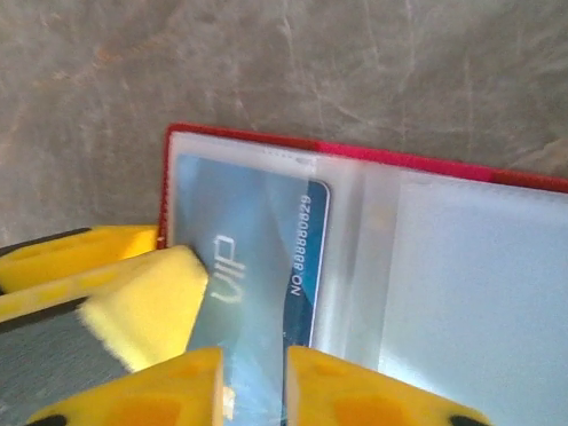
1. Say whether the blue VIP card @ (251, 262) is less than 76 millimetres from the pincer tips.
Yes.
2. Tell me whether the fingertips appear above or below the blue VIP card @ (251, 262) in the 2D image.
Below.
